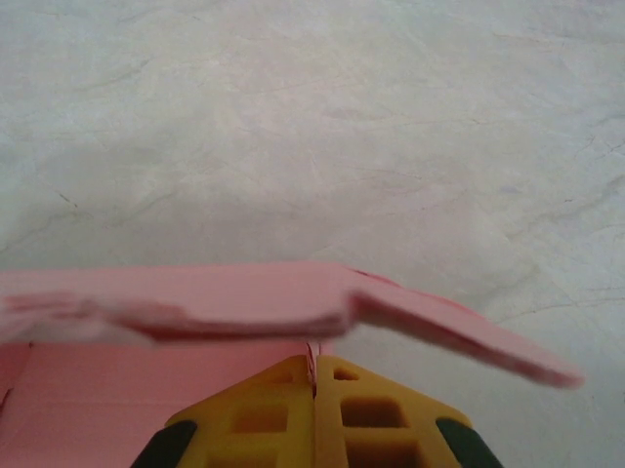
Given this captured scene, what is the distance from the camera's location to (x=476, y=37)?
317 millimetres

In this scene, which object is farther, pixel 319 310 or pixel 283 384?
pixel 319 310

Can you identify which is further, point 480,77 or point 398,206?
point 480,77

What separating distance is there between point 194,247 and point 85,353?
0.076m

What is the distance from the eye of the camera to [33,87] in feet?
0.969

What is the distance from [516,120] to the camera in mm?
266

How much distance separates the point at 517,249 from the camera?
8.39 inches

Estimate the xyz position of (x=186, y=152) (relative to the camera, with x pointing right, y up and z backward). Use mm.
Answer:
(-81, 55, -256)

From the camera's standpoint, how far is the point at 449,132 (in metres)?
0.261

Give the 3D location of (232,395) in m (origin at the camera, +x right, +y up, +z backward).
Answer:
(-0.014, -0.030, -0.072)

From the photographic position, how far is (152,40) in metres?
0.324

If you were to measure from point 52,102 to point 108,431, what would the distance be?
0.791 ft

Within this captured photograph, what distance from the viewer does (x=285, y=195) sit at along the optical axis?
236 mm

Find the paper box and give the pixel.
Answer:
(196, 303)

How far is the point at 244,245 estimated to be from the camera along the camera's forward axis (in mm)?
218

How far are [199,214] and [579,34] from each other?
34.0 cm

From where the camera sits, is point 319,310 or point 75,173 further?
point 75,173

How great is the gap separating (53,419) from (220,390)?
79 millimetres
